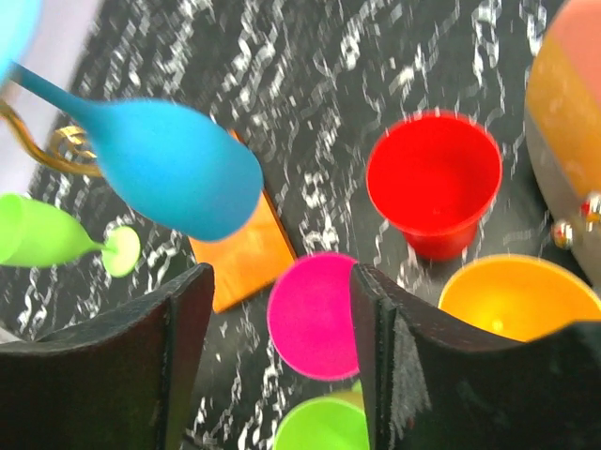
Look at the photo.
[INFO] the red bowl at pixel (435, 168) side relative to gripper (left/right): right
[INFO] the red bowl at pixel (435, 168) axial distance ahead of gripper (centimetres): 15
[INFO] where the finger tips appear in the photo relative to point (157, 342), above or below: above
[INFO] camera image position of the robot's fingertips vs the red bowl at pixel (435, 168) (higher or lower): lower
